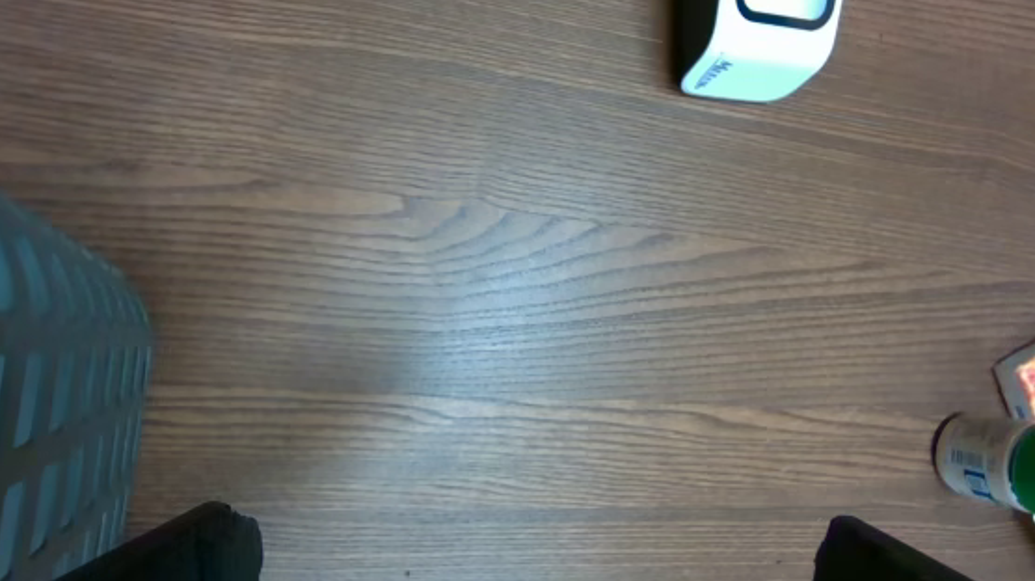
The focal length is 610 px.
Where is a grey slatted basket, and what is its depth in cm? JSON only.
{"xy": [41, 343], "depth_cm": 17.2}
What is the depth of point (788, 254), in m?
0.453
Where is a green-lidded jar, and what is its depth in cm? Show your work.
Pixel: (1032, 466)
Opposite edges: (1014, 508), (1029, 423)
Apparent size = √((1029 − 1014)² + (508 − 423)²) = 86 px
True size ≈ 6.2 cm
Depth = focal length × true size ÷ apparent size = 610 × 6.2 ÷ 86 = 44.0 cm
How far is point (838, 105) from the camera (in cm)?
46.7
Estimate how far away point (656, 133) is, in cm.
42.3
